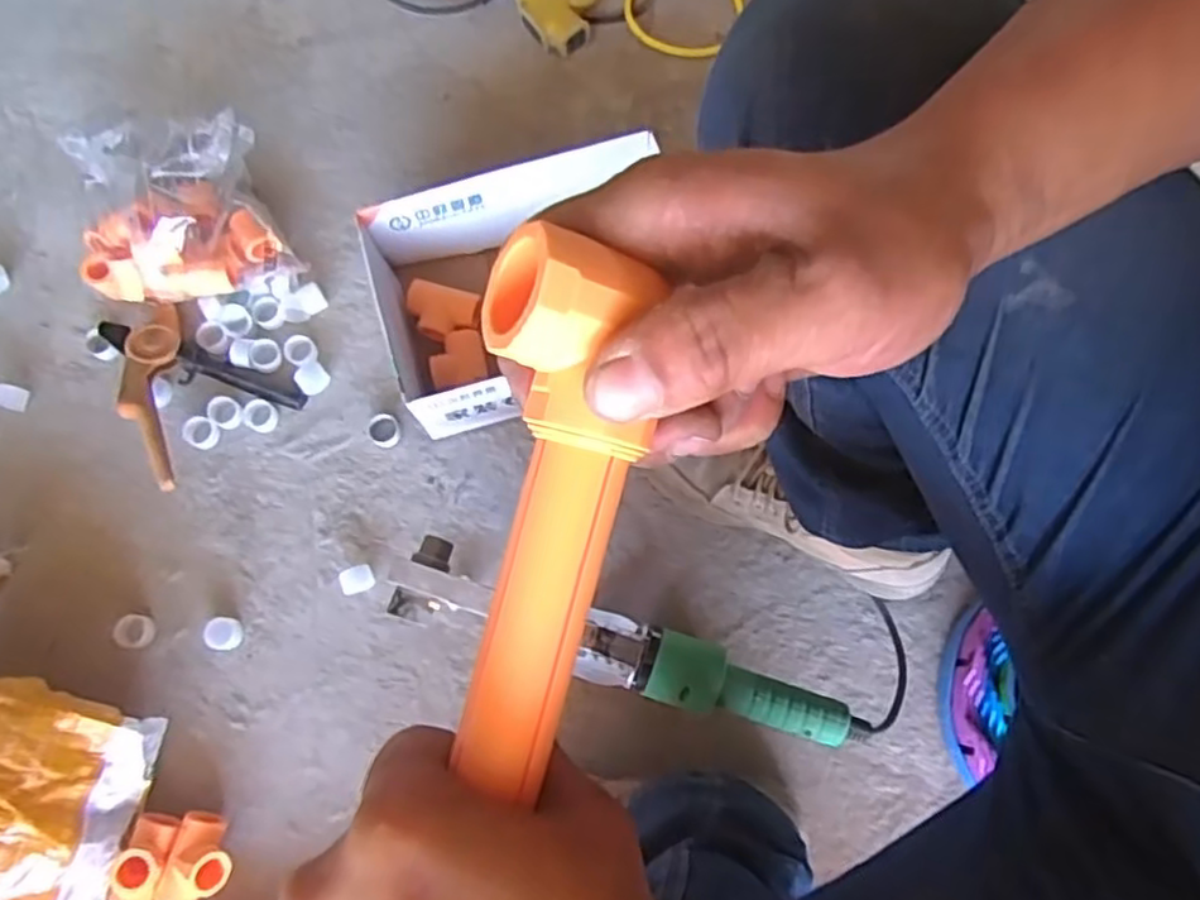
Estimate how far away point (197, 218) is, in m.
0.74
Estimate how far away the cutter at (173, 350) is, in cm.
78.1
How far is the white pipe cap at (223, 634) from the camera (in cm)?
73.7
